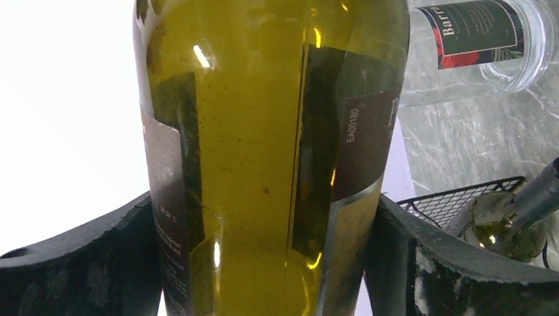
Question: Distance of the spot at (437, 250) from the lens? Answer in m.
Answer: 0.079 metres

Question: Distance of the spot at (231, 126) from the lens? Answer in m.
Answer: 0.074 metres

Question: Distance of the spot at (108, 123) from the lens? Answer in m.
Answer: 0.624 metres

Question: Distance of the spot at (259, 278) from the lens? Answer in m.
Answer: 0.090 metres

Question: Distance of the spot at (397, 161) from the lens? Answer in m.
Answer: 0.646 metres

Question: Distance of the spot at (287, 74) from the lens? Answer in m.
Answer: 0.070 metres

